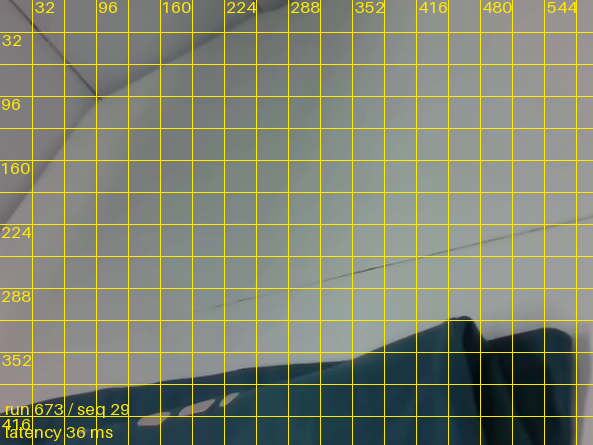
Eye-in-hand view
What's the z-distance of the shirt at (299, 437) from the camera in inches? 15.5in
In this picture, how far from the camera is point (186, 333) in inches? 21.5in
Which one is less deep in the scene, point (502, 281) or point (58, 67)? point (502, 281)
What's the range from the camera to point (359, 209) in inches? 20.8in
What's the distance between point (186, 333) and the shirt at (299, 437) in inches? 7.1in
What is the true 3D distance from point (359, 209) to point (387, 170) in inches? 1.6in
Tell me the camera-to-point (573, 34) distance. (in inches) 20.7in
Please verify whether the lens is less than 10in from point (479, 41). nope
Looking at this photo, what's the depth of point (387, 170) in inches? 21.4in
